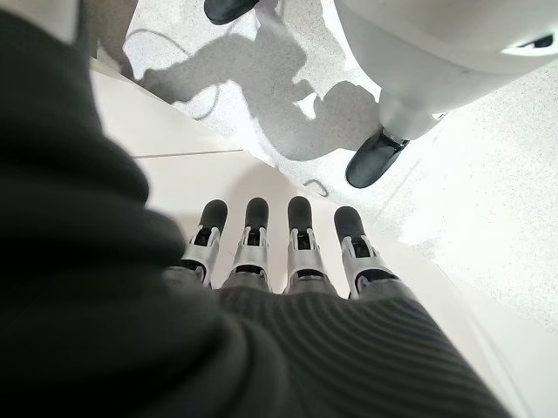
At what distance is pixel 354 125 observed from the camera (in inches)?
19.86

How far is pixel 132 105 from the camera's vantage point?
0.38 m

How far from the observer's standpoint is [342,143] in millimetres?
517

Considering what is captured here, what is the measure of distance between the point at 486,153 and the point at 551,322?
35.9 centimetres

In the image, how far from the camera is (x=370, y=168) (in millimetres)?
492

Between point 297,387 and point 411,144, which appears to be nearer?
point 297,387

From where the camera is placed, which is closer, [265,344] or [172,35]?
[265,344]

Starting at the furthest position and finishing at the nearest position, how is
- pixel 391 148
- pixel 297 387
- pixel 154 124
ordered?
pixel 391 148 > pixel 154 124 > pixel 297 387

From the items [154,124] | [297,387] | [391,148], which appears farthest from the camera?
[391,148]

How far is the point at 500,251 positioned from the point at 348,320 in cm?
61.3

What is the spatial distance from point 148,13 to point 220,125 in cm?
28.1

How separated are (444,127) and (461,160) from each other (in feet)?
0.23

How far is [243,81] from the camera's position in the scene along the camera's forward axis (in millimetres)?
536

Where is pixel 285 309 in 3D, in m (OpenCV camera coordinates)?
(0.007, 0.024, 0.064)

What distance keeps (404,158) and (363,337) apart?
20.69 inches

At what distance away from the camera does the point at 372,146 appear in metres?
0.48

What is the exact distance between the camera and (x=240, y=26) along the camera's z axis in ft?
1.69

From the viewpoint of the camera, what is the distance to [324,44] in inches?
19.19

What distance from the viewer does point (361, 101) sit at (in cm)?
49.3

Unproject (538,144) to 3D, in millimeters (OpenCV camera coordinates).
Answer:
(487, -116, 436)

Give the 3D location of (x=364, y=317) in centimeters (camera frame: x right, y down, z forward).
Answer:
(2.6, 2.5, 6.2)

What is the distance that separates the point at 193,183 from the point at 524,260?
0.62 m

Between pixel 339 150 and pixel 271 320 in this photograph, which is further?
pixel 339 150
